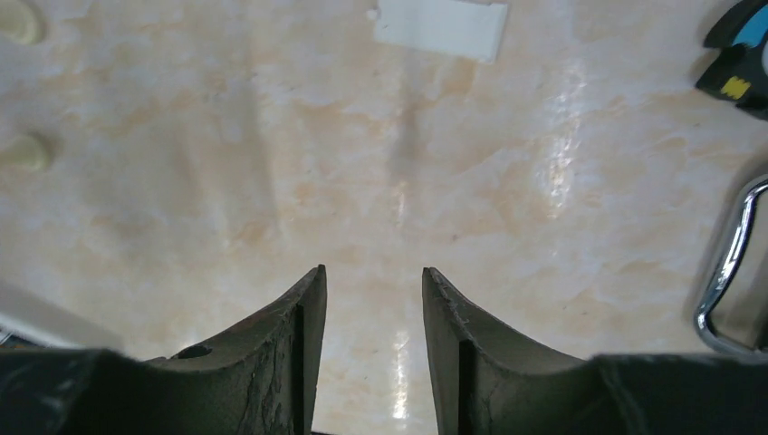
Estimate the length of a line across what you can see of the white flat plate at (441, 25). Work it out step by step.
Real size ~ 6.3 cm
Opposite edges: (375, 23), (502, 33)
Size in pixels = sqrt((502 - 375)**2 + (33 - 23)**2) = 127 px
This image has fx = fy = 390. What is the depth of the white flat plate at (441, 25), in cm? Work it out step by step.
Distance = focal length * real size / size in pixels = 390 * 6.3 / 127 = 19.3 cm
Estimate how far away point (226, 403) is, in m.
0.051
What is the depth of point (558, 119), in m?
0.199
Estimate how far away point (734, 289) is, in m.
0.217
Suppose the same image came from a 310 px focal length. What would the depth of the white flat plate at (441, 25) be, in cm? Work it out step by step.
Distance = focal length * real size / size in pixels = 310 * 6.3 / 127 = 15.4 cm
